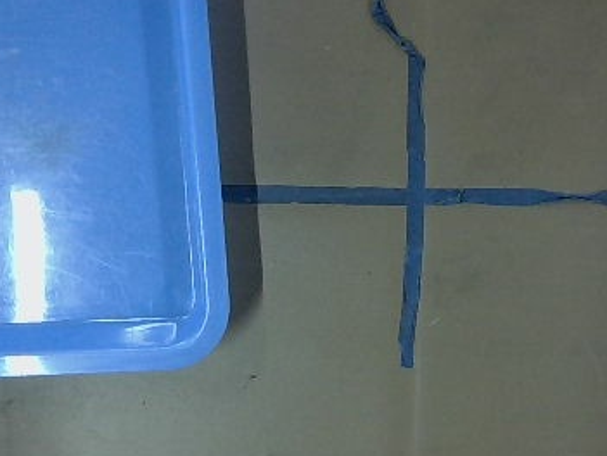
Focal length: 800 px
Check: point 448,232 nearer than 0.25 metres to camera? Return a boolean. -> False
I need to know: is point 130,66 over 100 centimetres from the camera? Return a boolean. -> False
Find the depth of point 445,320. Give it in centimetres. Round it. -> That's 47 centimetres.
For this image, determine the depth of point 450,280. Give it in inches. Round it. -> 18 inches, roughly.
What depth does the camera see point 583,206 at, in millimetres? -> It's 452 millimetres away.
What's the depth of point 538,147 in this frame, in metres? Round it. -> Looks like 0.45 metres.
